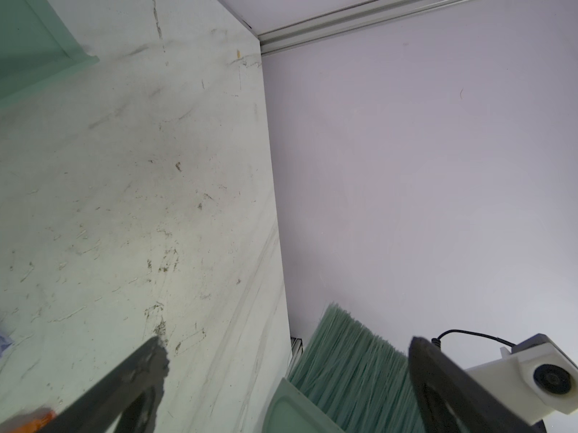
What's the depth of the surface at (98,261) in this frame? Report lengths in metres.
0.20 m

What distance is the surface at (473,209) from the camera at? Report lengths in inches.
20 in

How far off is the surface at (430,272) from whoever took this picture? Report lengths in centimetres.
56 cm

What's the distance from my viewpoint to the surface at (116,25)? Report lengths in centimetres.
22 cm

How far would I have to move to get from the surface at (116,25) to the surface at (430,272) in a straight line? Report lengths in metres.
0.65 m

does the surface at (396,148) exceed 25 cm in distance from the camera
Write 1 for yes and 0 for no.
1

